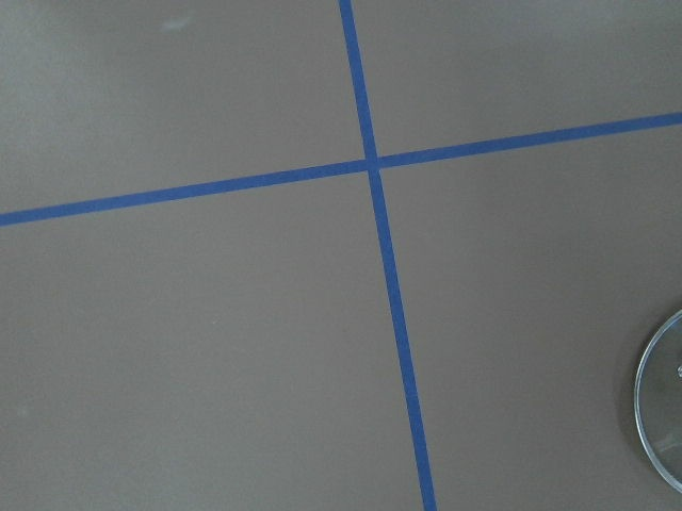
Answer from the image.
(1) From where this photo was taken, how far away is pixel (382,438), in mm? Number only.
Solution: 397
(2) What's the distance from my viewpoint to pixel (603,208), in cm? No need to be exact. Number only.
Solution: 41
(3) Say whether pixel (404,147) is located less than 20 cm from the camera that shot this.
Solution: nope
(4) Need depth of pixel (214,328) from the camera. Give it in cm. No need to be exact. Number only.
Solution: 40
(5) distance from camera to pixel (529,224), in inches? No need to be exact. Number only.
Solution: 16
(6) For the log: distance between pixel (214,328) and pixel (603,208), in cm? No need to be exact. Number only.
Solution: 33
